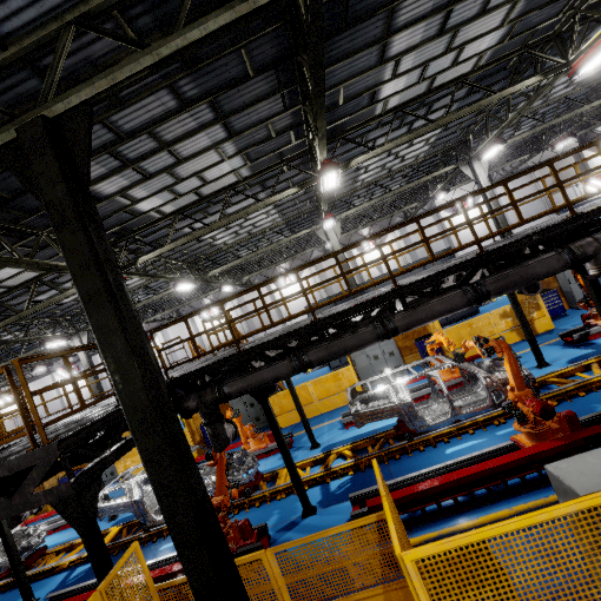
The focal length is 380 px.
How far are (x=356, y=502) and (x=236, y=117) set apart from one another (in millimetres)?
8957

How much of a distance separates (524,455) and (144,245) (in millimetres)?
13323

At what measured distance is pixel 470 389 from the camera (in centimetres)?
1154

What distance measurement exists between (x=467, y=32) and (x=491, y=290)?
6304 millimetres

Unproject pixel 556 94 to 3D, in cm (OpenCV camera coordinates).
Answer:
(1179, -956, 1828)

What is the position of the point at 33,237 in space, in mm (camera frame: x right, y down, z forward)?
(-7222, -1704, 9651)

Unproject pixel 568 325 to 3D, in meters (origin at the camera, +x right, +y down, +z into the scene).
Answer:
(10.30, 0.97, 15.41)

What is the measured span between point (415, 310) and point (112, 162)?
7384 millimetres

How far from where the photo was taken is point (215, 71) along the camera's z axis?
22.0 feet

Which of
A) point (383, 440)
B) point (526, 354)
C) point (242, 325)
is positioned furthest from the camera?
point (242, 325)

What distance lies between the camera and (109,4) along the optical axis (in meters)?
4.46

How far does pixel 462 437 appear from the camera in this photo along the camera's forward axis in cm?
995

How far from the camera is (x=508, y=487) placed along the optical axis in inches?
294

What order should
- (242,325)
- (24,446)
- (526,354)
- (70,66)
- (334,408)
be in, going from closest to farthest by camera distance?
(70,66) → (24,446) → (526,354) → (334,408) → (242,325)

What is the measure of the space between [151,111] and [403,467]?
32.1ft

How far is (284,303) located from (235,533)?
696 cm

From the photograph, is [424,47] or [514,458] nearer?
[514,458]

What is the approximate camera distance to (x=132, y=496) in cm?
1059

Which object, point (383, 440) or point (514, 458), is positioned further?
point (383, 440)

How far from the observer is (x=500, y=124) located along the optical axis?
1872cm

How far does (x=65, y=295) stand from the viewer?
12522mm

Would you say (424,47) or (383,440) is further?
(383,440)

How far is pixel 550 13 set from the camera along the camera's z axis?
1017 centimetres
